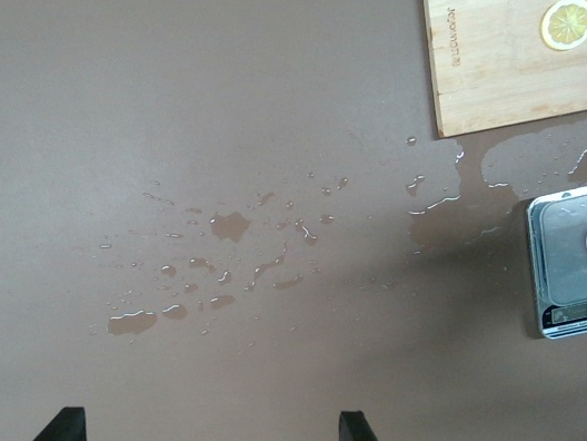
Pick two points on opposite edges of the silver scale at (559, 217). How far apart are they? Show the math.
Real size ≈ 20.3 cm
Edge pixels: (559, 193), (559, 337)
Size in pixels = 337 - 193 = 144 px
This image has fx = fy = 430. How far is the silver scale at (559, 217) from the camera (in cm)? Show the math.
Distance from the camera = focal length · real size / size in pixels = 430 · 20.3 / 144 = 60.6 cm
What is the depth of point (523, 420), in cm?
65.0
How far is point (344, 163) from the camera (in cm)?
58.4
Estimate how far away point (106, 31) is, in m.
0.554
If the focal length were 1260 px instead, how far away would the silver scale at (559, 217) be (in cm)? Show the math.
Distance from the camera = focal length · real size / size in pixels = 1260 · 20.3 / 144 = 177.6 cm
